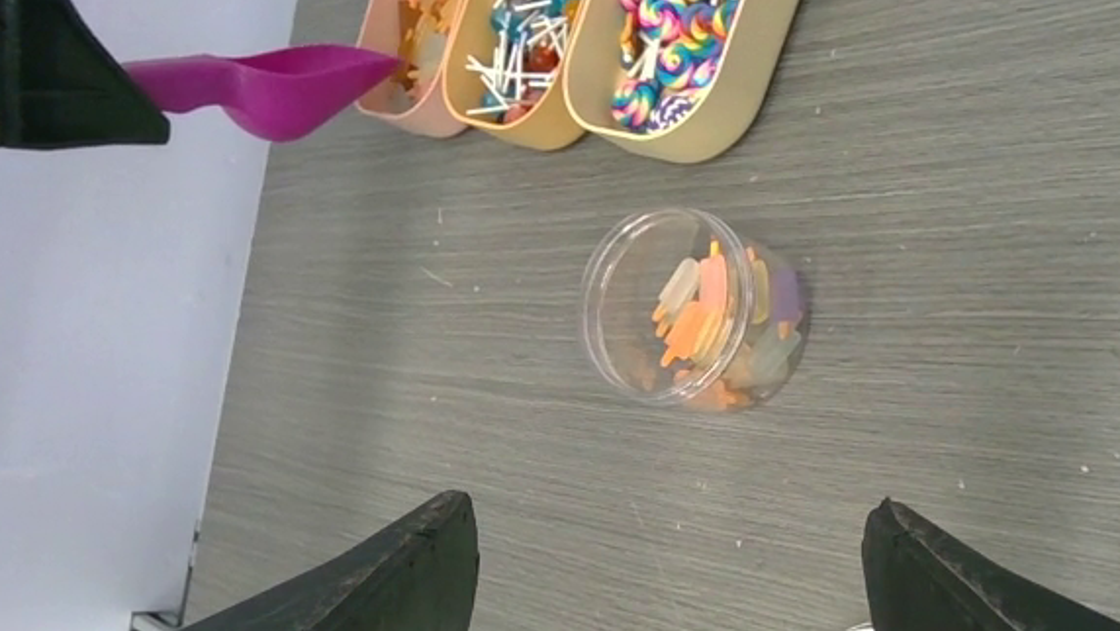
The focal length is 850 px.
- distance camera to the magenta scoop: 44.8 cm
- the magenta scoop major axis length: 11.6 cm
- the magenta scoop grasp width: 4.9 cm
